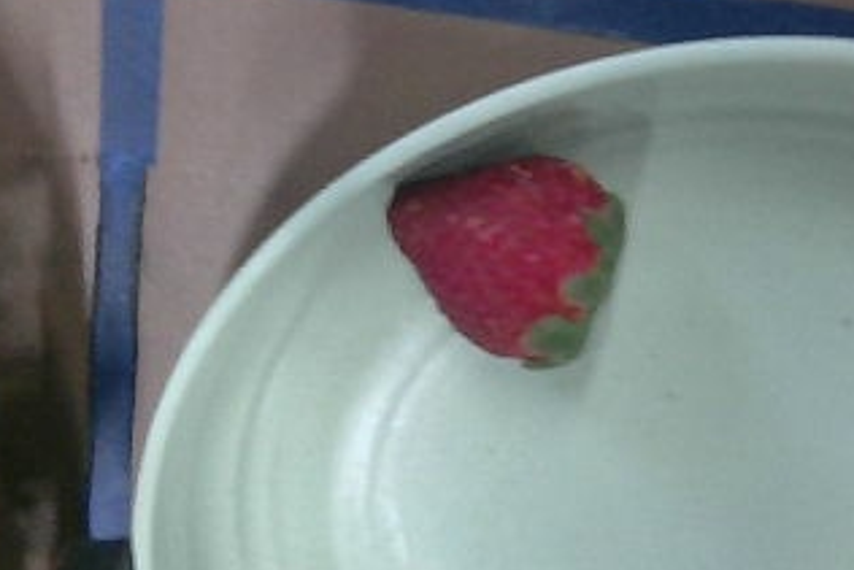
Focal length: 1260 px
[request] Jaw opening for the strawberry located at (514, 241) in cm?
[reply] Approx. 3.4 cm
